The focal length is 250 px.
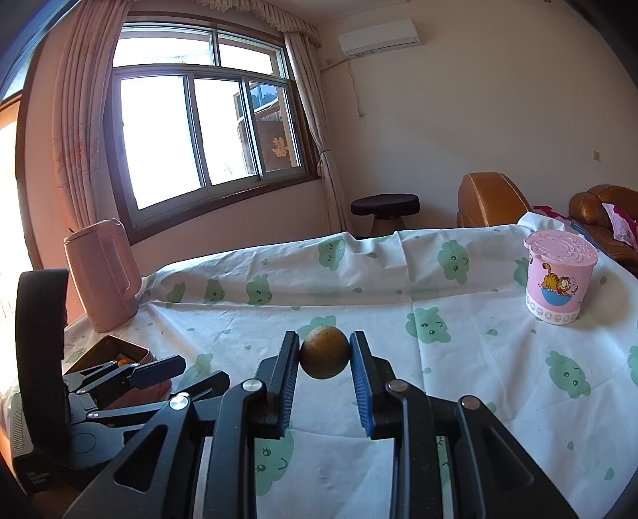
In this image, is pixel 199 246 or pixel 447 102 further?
pixel 447 102

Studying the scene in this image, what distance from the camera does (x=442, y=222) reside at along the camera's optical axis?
2.15 m

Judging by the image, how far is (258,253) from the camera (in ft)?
1.30

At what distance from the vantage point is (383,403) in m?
0.07

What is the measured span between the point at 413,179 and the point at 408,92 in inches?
34.81

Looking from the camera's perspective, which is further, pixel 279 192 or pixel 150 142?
pixel 279 192

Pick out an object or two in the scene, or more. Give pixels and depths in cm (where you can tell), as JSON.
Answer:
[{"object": "box", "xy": [120, 350], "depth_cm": 26.1}, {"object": "small brown round fruit", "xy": [324, 352], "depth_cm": 10.9}, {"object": "pink jug", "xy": [105, 275]}, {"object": "pink lidded cup", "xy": [558, 280]}]

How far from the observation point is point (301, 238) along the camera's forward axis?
210.0 centimetres

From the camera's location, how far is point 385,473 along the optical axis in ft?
0.38

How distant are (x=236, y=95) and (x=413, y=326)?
2043mm

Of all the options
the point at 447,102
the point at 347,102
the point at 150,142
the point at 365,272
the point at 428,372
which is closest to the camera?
the point at 428,372

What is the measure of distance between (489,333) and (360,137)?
2422 millimetres

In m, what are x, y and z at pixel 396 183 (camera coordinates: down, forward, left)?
(-0.891, 2.203, -0.731)

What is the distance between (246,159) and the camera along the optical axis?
5.460ft

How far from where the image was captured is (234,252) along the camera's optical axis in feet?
1.39

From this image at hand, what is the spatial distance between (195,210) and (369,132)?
1789 mm

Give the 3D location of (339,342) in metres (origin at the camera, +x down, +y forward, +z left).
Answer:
(0.032, 0.112, -0.008)

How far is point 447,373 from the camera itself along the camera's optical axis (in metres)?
0.18
